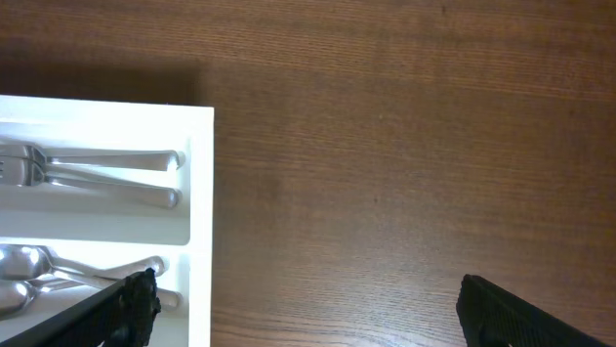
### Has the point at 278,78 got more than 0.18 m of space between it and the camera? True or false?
true

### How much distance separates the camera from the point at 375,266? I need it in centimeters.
31.6 cm

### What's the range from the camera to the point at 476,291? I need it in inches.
3.4 in

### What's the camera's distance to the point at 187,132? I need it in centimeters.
25.5 cm

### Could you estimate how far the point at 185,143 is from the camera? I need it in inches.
11.7 in

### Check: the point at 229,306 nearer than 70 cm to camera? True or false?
true

